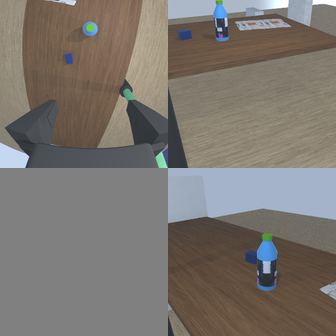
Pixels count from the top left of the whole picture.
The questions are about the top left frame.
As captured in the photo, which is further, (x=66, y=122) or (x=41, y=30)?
(x=66, y=122)

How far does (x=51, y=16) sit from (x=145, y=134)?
0.601m

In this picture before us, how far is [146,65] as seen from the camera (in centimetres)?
134.8

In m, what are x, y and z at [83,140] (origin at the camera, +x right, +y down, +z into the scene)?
(-0.012, 0.568, 0.916)

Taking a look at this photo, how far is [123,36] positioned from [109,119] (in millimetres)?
614

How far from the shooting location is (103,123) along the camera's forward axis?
2.577ft

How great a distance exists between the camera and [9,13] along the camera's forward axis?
1.010 metres

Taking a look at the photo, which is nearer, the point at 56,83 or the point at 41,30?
the point at 41,30

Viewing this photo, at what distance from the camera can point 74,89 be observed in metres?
0.642

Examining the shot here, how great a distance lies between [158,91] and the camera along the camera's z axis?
5.097 feet

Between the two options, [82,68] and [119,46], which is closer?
[119,46]

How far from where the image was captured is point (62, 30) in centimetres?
48.2

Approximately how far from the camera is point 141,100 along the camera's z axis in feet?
5.399

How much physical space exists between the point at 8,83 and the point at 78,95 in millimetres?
1705

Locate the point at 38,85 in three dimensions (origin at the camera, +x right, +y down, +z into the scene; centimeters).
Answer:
(-31.1, 1.1, 64.1)

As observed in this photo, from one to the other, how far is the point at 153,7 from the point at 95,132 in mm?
1810

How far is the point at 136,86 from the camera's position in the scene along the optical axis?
1.519 meters
